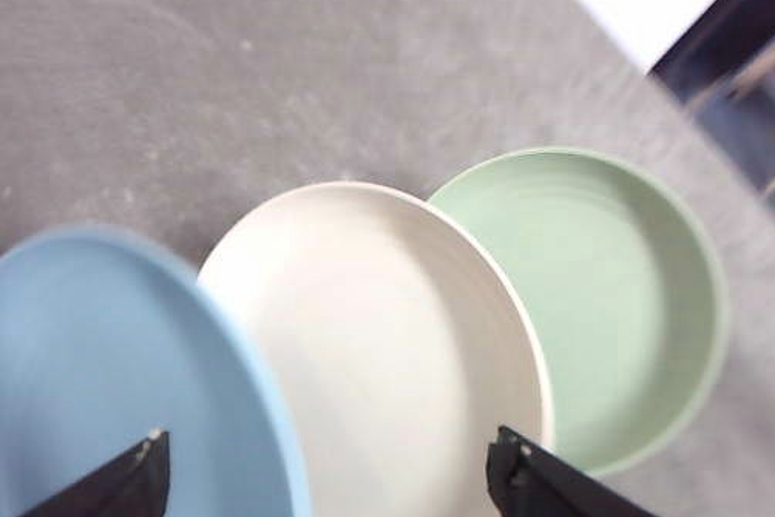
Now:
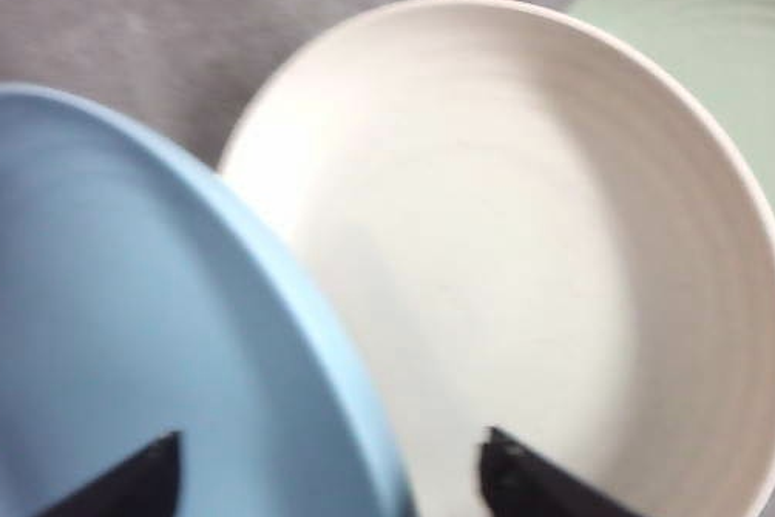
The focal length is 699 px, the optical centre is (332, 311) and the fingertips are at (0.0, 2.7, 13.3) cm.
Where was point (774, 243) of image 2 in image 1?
[535, 352]
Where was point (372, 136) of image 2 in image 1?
[297, 268]
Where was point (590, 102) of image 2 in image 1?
[433, 251]
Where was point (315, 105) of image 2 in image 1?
[258, 249]
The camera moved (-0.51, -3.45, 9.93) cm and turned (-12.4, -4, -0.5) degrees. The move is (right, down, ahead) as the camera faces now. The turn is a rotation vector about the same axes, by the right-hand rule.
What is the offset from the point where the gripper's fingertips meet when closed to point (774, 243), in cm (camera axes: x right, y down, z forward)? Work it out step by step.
Match in image 1: (535, 352)
Lens distortion: small
With the camera's turn undone = (535, 352) rotated by (12.4, 4, 0.5) degrees = (592, 201)
Disparity in x = 592 − 774 = -182 px
Pixels from centre = 592 − 332 = 260 px
Depth = (focal length × move right − pixels from centre × move ahead) ÷ disparity = (699 × (-0.51) − 260 × 9.93) ÷ (-182) = (-356.49 − 2581.8) ÷ (-182) = -2938.29 ÷ (-182) = 16.1 cm
Right of the camera = (x − centre x) × depth ÷ focal length = (774 − 332) × 16.1 ÷ 699 = 10.2 cm
Down from the camera = (y − centre y) × depth ÷ focal length = (243 − 311) × 16.1 ÷ 699 = -1.6 cm
Offset = (right, down, depth) − fingertips = (10.2, -1.6, 16.1) − (0.0, 2.7, 13.3) = (10.2, -4.3, 2.8) cm
Is that point where the fingertips would close? no
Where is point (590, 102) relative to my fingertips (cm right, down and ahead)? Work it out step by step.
Match in image 1: (433, 251)
Lens distortion: small
With the camera's turn undone = (433, 251) rotated by (12.4, 4, 0.5) degrees = (490, 92)
Disparity in x = 490 − 590 = -100 px
Pixels from centre = 490 − 332 = 158 px
Depth = (focal length × move right − pixels from centre × move ahead) ÷ disparity = (699 × (-0.51) − 158 × 9.93) ÷ (-100) = (-356.49 − 1568.94) ÷ (-100) = -1925.43 ÷ (-100) = 19.3 cm
Right of the camera = (x − centre x) × depth ÷ focal length = (590 − 332) × 19.3 ÷ 699 = 7.1 cm
Down from the camera = (y − centre y) × depth ÷ focal length = (102 − 311) × 19.3 ÷ 699 = -5.8 cm
Offset = (right, down, depth) − fingertips = (7.1, -5.8, 19.3) − (0.0, 2.7, 13.3) = (7.1, -8.5, 6.0) cm
Is that point where the fingertips would close? no
